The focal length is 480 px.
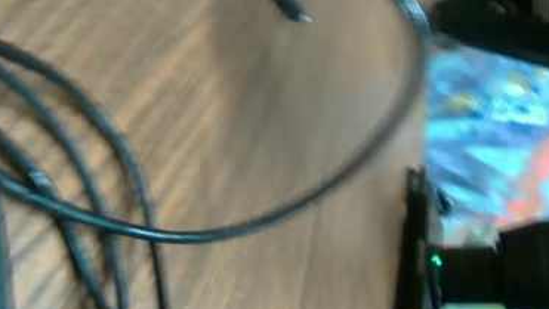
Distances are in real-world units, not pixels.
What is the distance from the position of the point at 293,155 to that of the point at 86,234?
0.190 metres

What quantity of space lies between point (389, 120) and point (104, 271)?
46.7 centimetres

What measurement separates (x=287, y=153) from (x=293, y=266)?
0.245 ft

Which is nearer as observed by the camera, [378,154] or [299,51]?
[299,51]

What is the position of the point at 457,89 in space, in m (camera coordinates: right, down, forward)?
(0.346, -0.122, 0.995)

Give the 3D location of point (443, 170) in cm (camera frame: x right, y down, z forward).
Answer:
(36.8, 3.9, 113.2)

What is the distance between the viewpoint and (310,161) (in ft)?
1.170

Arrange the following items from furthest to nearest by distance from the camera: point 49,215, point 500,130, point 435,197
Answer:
point 500,130, point 435,197, point 49,215

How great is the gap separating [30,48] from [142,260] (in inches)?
3.55

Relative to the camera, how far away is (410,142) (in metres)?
0.666

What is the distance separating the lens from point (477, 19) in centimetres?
20.7

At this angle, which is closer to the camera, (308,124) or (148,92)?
(148,92)

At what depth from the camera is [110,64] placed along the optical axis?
0.189 metres

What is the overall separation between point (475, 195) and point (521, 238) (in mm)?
715

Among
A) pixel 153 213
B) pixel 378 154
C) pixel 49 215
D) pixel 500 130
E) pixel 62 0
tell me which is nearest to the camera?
pixel 49 215

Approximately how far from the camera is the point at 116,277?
17.2 centimetres

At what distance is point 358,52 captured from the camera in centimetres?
51.1

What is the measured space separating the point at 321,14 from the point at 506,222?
3.128 ft

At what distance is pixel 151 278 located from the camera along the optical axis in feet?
0.621

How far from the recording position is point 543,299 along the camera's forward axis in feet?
1.454

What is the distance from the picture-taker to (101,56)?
0.607ft

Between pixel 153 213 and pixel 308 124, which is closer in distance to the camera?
pixel 153 213

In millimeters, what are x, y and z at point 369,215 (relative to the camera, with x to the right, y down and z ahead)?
(87, 58, 465)
